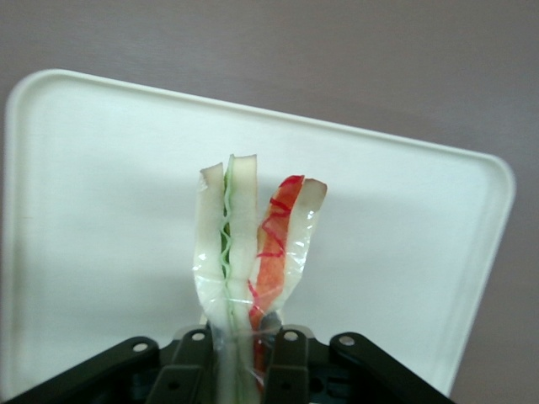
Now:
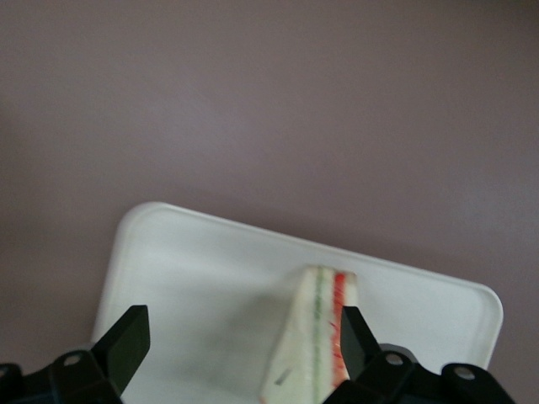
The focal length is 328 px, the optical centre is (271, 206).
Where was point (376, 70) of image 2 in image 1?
out of view
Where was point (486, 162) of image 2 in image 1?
out of view
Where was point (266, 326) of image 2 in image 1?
hidden
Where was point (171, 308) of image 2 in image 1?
[105, 216]
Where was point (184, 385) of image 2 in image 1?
[138, 308]
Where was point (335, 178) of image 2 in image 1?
[299, 25]
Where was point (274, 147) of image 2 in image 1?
out of view
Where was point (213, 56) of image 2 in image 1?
out of view
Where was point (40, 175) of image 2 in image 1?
out of view
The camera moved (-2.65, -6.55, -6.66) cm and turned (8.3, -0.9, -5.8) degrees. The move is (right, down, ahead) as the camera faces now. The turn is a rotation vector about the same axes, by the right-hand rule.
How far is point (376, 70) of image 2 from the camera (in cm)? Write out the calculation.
In image 1: out of view, so can't triangulate
Depth by eye ≈ 31.0 cm
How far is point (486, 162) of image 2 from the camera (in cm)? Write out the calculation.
In image 1: out of view, so can't triangulate
Depth by eye ≈ 33.1 cm
